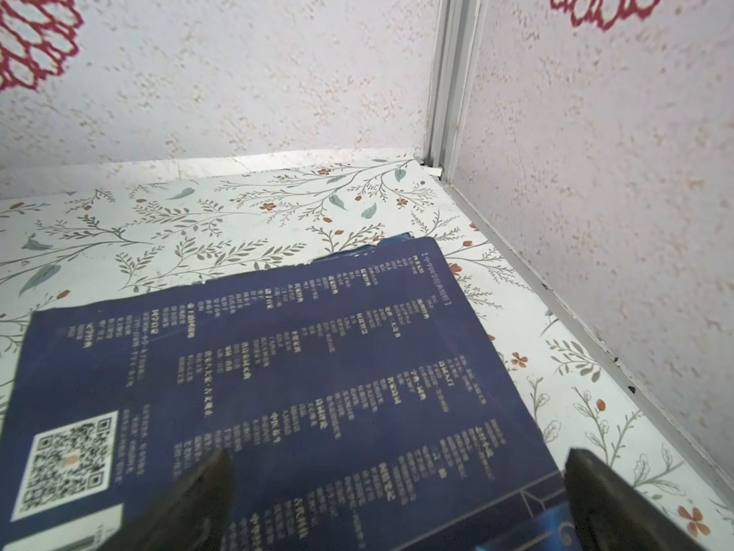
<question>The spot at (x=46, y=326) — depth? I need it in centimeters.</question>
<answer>Roughly 16.0cm.</answer>
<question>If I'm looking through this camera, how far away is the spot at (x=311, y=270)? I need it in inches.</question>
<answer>Roughly 7.2in.</answer>
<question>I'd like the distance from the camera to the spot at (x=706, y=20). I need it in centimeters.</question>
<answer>Roughly 19.5cm.</answer>
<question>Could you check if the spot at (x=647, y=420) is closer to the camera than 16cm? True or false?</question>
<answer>False.</answer>
